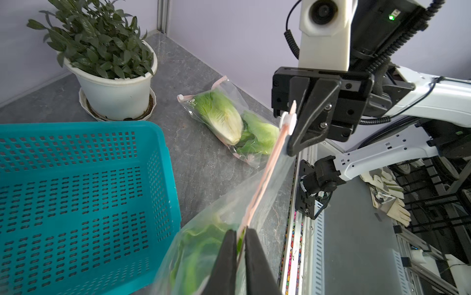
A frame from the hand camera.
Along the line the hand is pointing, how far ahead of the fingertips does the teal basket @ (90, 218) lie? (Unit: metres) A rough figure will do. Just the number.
0.16
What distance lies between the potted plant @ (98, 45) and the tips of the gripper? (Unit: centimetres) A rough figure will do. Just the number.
39
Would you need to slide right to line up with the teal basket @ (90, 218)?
no
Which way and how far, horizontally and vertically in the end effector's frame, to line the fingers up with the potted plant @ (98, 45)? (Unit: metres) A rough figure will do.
left: 0.25 and up: 0.10
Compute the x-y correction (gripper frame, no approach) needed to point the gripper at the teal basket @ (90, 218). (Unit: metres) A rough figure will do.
left: 0.28 and down: 0.17
